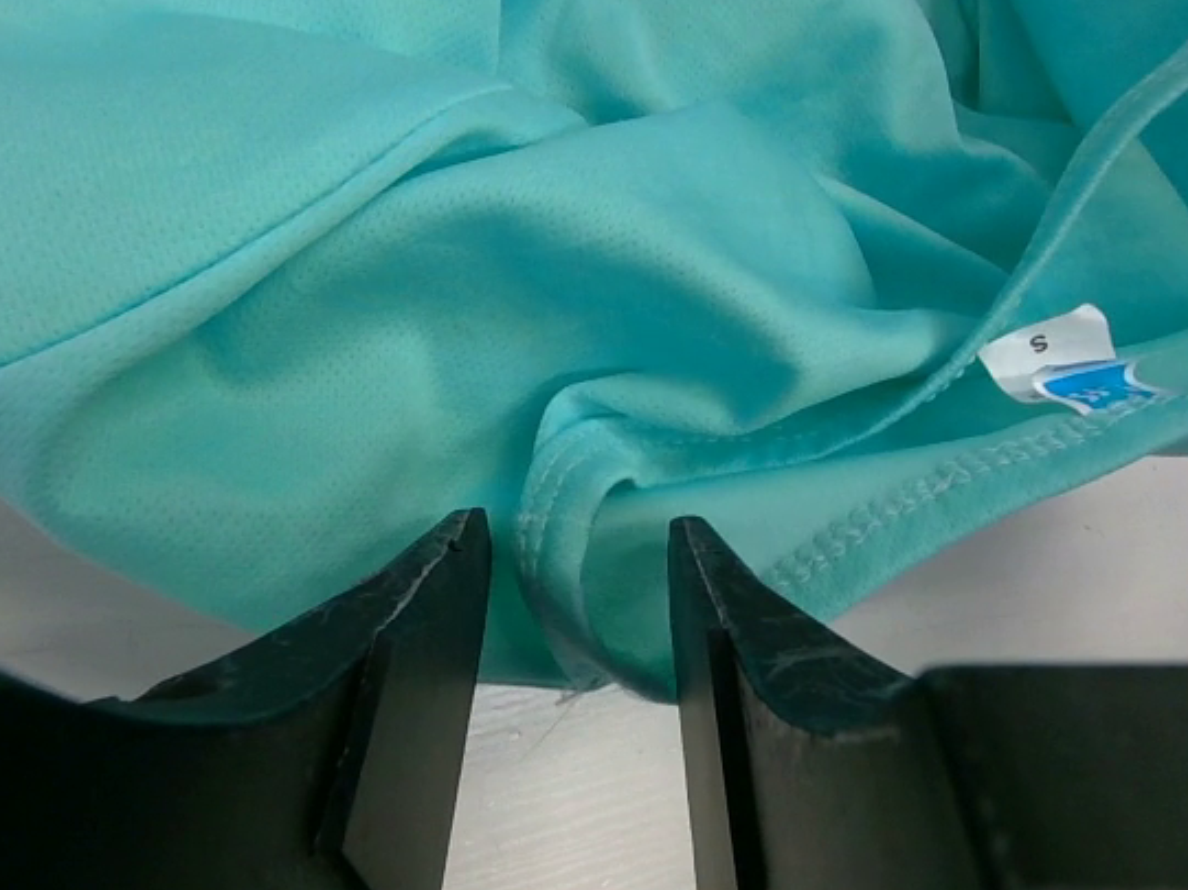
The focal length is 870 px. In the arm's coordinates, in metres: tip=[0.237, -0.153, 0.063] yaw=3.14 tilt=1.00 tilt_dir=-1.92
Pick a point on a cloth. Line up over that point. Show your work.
Cloth: at (352, 218)
Going straight down, the gripper lands at: (576, 531)
Gap right in the image ~ -0.040 m
Gap up in the image ~ 0.049 m
Image right, in the arm's axes = (cos(yaw), sin(yaw)) = (cos(3.14), sin(3.14)) = (-1.000, 0.002)
Image up, in the arm's axes = (-sin(yaw), cos(yaw)) = (-0.002, -1.000)
Move = gap right * image right + gap up * image up = -0.040 * (-1.000, 0.002) + 0.049 * (-0.002, -1.000) = (0.040, -0.049) m
New position = tip + move = (0.237, -0.153) + (0.040, -0.049) = (0.277, -0.202) m
Length of the move = sqrt(0.040**2 + (-0.049)**2) = 0.063 m
Lined up before moving (within 0.02 m)? 0.063 >= 0.02, so no
